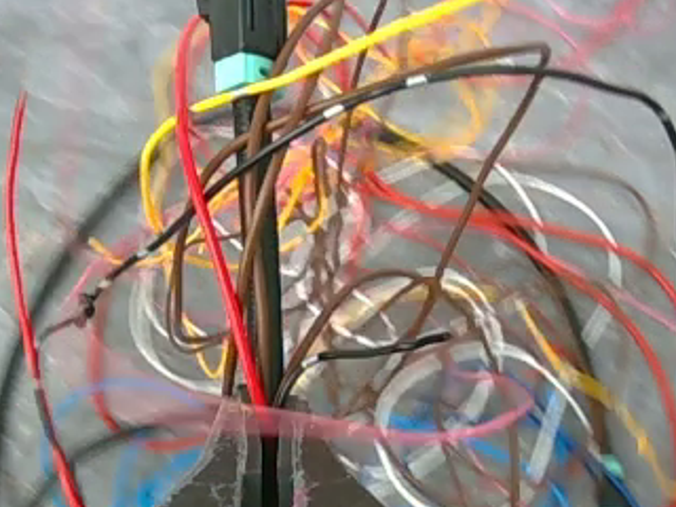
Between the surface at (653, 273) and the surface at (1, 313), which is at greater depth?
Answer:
the surface at (1, 313)
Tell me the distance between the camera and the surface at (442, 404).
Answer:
about 35.0 centimeters
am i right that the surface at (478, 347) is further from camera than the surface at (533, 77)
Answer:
no
